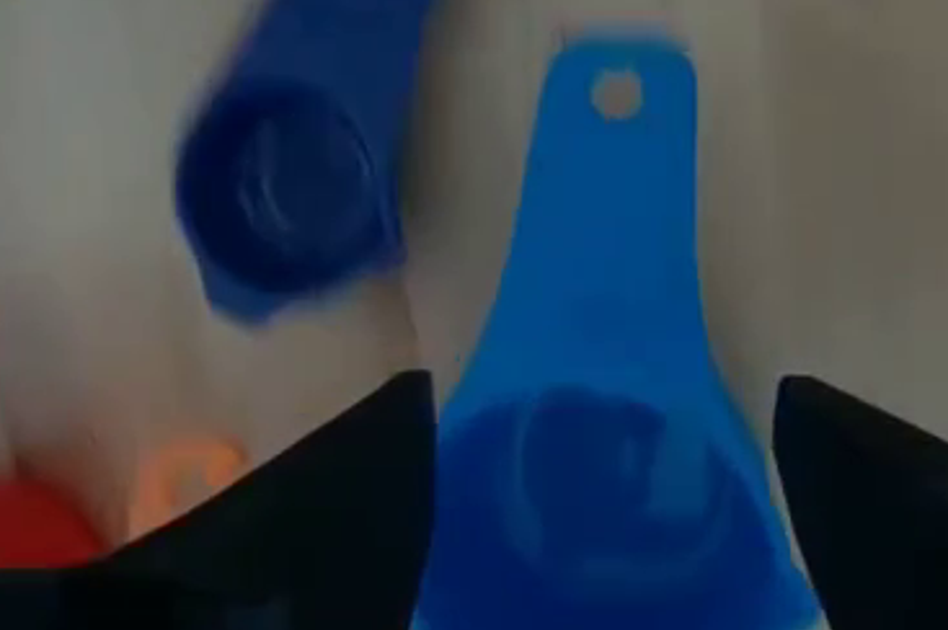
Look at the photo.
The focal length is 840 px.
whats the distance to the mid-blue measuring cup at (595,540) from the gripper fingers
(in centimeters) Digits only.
8.5
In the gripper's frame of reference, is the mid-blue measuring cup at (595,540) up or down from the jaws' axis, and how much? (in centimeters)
down 6.3
